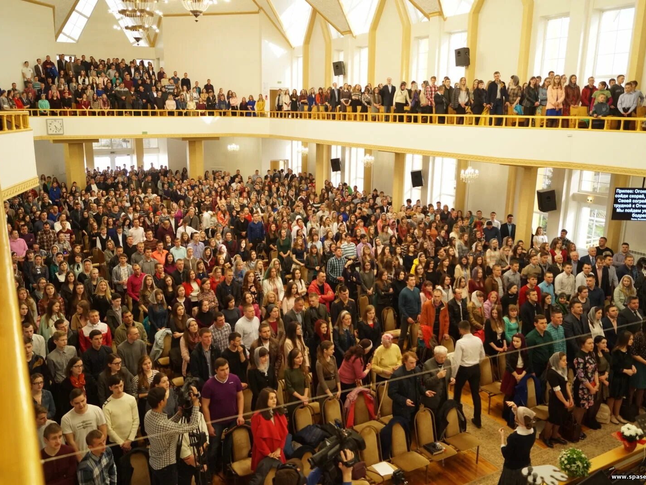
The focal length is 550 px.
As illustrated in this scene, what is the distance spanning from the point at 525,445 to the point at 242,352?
3.02 metres

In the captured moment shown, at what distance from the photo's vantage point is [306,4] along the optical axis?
2536 centimetres

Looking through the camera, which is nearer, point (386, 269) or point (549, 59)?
point (386, 269)

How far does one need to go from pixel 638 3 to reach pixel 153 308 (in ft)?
42.4

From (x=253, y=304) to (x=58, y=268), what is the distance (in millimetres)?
3534

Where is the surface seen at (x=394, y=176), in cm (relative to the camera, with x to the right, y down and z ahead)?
(231, -216, 1804)

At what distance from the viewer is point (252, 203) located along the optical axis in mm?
15943

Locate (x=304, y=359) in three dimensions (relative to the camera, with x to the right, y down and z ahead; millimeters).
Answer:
(-216, 1350, 6364)

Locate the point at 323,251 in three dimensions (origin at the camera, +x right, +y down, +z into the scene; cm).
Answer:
(0, 18, 1070)

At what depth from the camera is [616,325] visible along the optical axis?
7673 mm

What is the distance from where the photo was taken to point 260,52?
26476 mm

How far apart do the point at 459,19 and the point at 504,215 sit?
6.64 meters

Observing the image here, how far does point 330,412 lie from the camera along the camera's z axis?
6.14 meters

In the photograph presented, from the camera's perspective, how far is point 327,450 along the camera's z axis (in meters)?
4.84

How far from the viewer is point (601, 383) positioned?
718 centimetres

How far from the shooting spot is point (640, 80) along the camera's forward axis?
43.7 feet

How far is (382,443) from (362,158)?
1901 cm

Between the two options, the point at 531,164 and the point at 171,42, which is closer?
the point at 531,164

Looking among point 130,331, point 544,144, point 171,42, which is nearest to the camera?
point 130,331

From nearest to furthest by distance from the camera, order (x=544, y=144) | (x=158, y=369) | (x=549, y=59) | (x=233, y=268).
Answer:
(x=158, y=369) < (x=233, y=268) < (x=544, y=144) < (x=549, y=59)

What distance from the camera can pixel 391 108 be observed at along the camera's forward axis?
54.2 ft

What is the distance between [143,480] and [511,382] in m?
4.65
